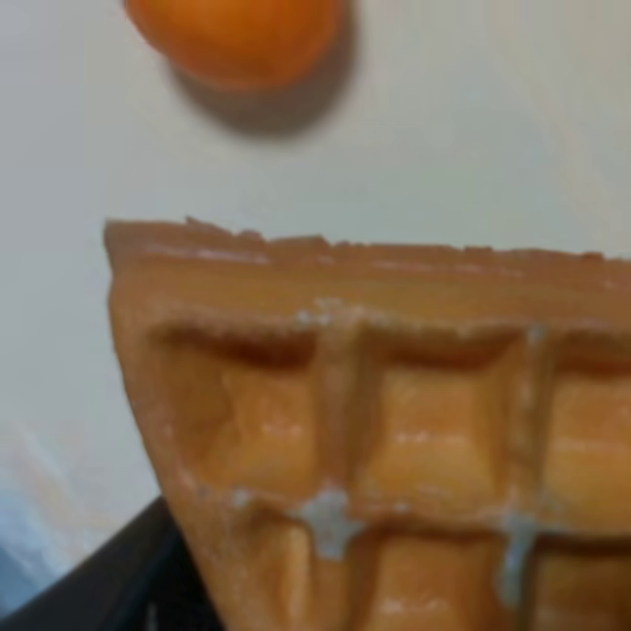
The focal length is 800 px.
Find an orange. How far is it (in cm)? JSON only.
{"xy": [234, 45], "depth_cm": 24.7}
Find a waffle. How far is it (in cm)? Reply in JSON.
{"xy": [401, 439], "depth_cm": 8.2}
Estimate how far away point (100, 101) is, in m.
0.30
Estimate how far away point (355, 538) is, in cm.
7.9
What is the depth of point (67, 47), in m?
0.30
